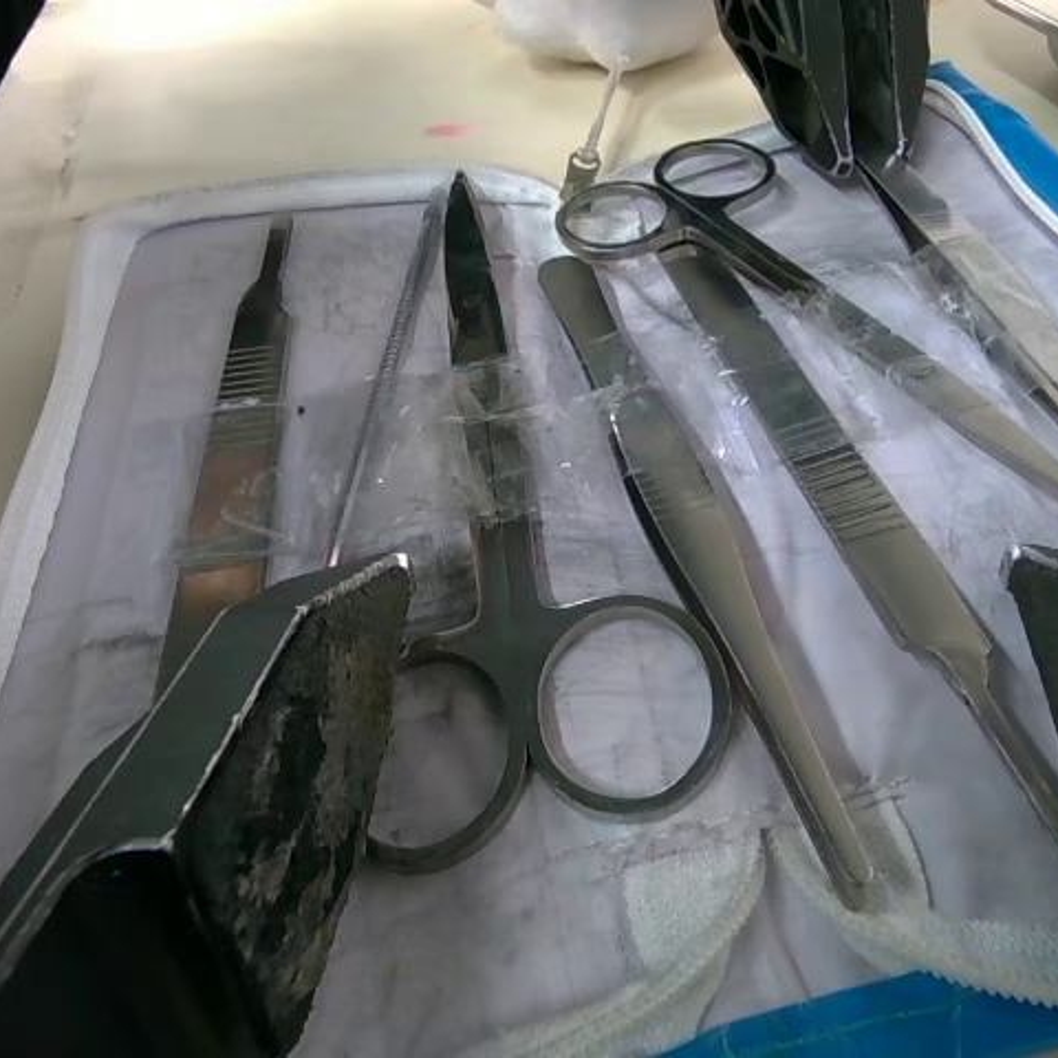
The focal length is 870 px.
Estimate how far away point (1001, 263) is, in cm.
14.4
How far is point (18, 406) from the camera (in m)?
0.14
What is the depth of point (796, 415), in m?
0.13
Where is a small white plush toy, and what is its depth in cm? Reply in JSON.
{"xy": [629, 34], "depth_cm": 21.9}
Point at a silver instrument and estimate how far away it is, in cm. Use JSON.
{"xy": [693, 523], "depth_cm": 11.2}
